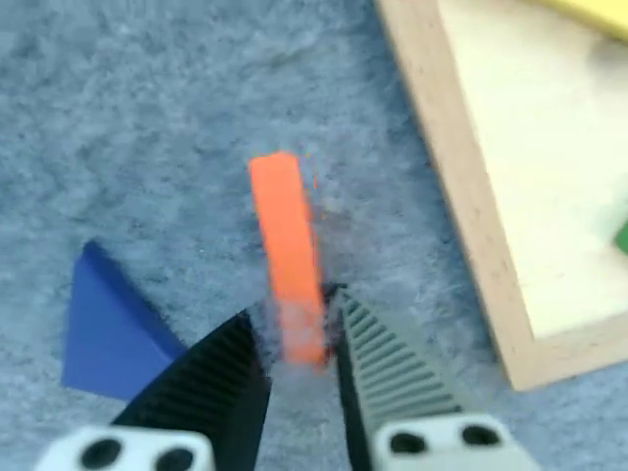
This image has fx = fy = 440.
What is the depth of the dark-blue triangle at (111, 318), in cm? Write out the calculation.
Physical size ≈ 2.7 cm
Edge pixels: (63, 360), (141, 293)
Size in pixels = sqrt((141 - 63)^2 + (360 - 293)^2) = 103 px
Distance from the camera = focal length * physical size / size in pixels = 440 * 2.7 / 103 = 11.5 cm
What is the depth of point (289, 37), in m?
0.09
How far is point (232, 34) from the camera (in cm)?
8.6
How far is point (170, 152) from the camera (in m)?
0.10
